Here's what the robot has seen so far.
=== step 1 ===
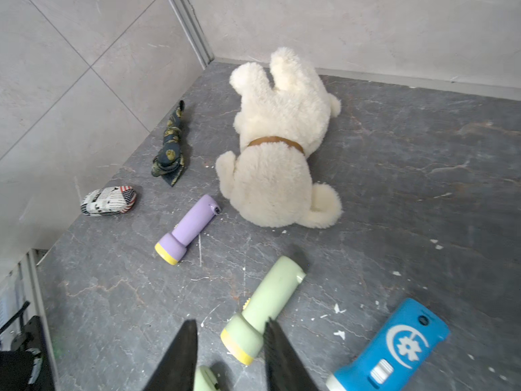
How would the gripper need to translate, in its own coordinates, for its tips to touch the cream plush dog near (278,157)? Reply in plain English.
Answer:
Measured from the fingertips in the gripper frame, the cream plush dog near (278,157) lies 2.1 inches to the right, 0.3 inches up and 8.4 inches forward.
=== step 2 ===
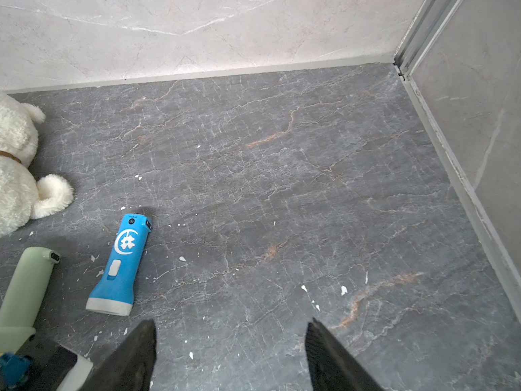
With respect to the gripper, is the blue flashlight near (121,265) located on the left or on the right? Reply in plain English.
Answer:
Aligning the TCP with the blue flashlight near (121,265) requires a shift to the left.
